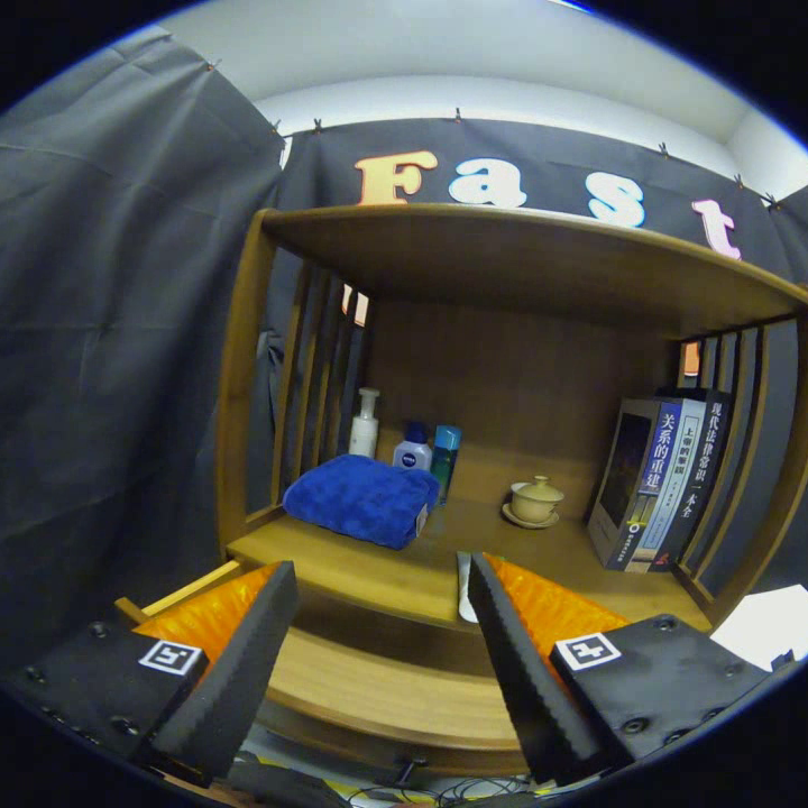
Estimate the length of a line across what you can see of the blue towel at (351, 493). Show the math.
Real size: about 16.7 cm
Opposite edges: (298, 479), (418, 512)
Size in pixels = sqrt((418 - 298)^2 + (512 - 479)^2) = 124 px
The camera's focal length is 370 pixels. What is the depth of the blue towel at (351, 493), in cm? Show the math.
Depth = focal length * real size / size in pixels = 370 * 16.7 / 124 = 49.8 cm
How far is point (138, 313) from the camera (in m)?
0.73
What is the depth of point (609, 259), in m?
0.28
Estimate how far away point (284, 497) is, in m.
0.48
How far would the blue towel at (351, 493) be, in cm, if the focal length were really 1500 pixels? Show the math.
Depth = focal length * real size / size in pixels = 1500 * 16.7 / 124 = 202.0 cm
